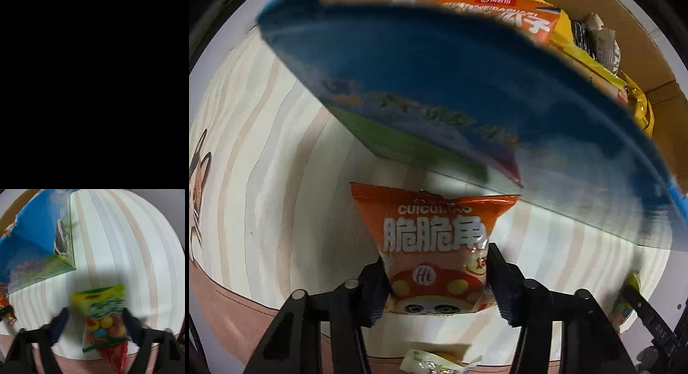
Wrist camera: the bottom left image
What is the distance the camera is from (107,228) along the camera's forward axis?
12.7 cm

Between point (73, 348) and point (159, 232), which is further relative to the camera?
point (73, 348)

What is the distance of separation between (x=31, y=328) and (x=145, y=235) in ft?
1.001

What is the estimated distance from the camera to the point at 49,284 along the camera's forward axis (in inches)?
5.63

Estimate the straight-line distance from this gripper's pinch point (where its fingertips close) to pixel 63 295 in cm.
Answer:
5.7

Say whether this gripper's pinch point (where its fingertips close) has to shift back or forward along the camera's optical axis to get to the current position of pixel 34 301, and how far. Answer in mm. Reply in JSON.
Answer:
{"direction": "forward", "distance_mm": 24}

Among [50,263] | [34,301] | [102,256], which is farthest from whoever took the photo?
[34,301]

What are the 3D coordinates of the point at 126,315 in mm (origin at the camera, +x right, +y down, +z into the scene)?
(38, 38, 87)

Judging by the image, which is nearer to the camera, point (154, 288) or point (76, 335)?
point (154, 288)

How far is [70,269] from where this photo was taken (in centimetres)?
12.7

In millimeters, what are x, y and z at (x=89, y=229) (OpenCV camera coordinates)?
(-6, -91, 133)

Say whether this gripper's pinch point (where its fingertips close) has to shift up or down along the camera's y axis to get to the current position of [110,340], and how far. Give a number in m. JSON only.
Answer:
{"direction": "down", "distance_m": 0.029}

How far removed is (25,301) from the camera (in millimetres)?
157

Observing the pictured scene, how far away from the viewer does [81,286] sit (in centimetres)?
13.0

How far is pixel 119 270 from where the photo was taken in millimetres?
120

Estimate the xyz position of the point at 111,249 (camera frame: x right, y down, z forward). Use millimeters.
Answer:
(29, -47, 123)

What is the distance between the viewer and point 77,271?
133 millimetres

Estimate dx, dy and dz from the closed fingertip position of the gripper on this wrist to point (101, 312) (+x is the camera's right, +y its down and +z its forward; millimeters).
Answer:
(7, -6, -27)

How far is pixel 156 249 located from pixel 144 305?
0.087 meters

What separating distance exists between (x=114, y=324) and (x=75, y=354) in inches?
4.77

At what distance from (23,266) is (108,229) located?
0.133 meters

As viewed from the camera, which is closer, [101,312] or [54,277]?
[101,312]

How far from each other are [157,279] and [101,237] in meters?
0.107

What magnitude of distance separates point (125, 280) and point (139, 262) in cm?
3.6

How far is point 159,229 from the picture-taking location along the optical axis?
98mm

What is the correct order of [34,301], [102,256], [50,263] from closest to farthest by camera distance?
1. [50,263]
2. [102,256]
3. [34,301]

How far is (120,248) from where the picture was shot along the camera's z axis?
12.1 cm
